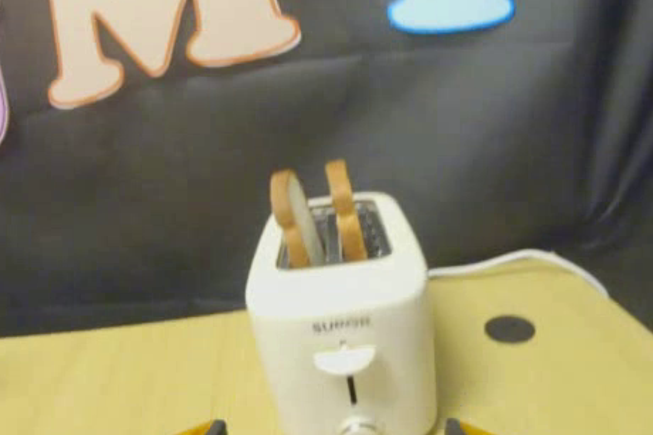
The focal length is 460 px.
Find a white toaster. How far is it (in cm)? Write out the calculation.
Location: (342, 323)
Opposite edges: (254, 333), (431, 314)
Size in pixels = √((431 − 254)² + (333 − 314)²) = 178 px
Actual size ≈ 12.2 cm
Distance from the camera = focal length × actual size / size in pixels = 460 × 12.2 / 178 = 31.5 cm
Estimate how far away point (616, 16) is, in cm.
53.3
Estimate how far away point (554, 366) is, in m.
0.420
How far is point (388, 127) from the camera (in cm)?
61.2
